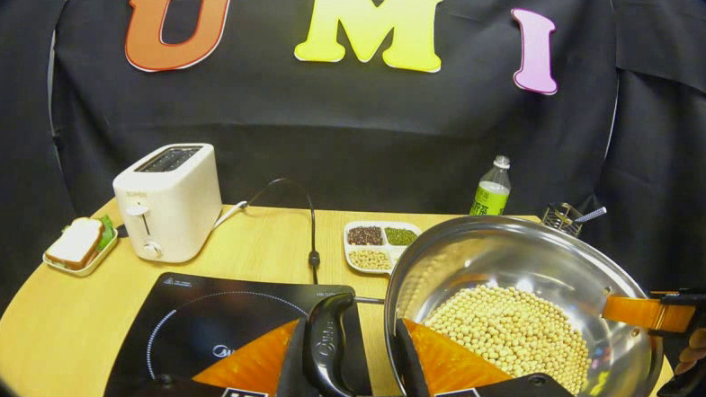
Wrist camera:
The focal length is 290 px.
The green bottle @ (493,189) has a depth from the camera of 17 inches.
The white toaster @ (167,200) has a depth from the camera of 14 inches.
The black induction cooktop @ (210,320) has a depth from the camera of 10 inches.
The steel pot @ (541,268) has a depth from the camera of 9 inches.
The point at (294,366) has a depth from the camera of 4 inches.
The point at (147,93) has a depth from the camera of 20 inches.
